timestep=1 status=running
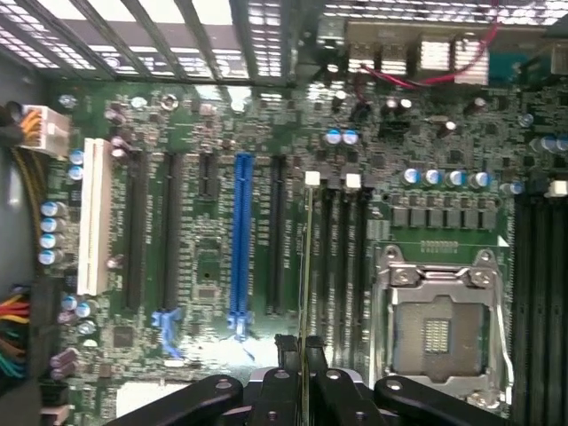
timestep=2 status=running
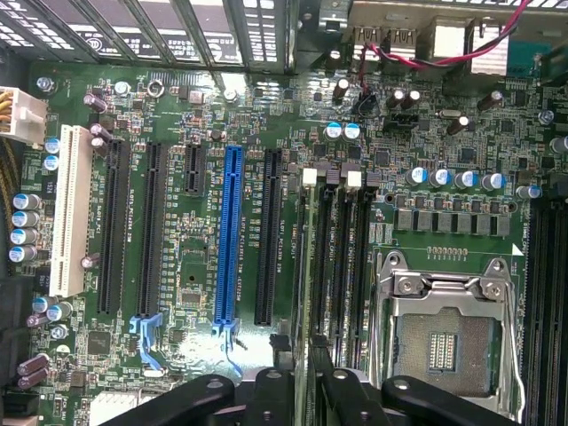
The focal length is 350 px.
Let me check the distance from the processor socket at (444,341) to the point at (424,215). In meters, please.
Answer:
0.067 m
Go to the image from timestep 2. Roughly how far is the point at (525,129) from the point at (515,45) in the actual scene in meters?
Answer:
0.044 m
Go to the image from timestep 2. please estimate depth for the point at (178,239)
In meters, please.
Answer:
0.186 m
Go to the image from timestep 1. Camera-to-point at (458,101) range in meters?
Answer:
0.203 m
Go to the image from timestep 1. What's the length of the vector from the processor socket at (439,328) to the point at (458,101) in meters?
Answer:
0.133 m
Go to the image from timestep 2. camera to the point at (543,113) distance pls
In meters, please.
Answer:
0.185 m
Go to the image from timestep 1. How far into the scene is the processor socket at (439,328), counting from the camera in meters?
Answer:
0.200 m
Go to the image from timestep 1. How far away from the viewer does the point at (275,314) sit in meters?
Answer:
0.200 m
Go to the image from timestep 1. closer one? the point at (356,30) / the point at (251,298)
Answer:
the point at (356,30)
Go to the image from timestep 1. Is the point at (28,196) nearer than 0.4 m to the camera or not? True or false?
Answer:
true
